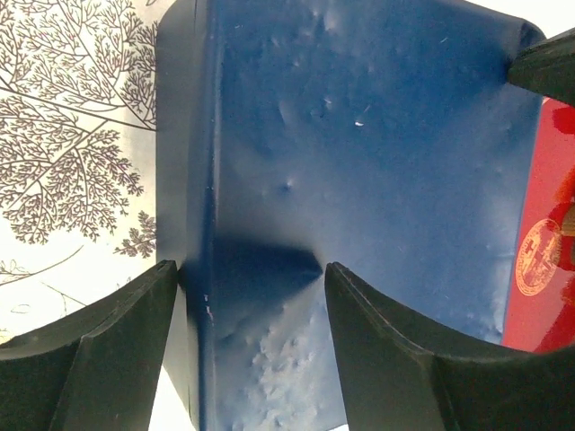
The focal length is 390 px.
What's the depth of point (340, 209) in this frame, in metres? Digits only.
0.150
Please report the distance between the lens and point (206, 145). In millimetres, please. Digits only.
123
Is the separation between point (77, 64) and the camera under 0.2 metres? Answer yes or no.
Yes.
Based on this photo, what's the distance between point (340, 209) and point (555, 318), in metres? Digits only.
0.339
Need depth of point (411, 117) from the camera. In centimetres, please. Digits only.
16.0
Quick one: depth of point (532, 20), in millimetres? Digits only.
287
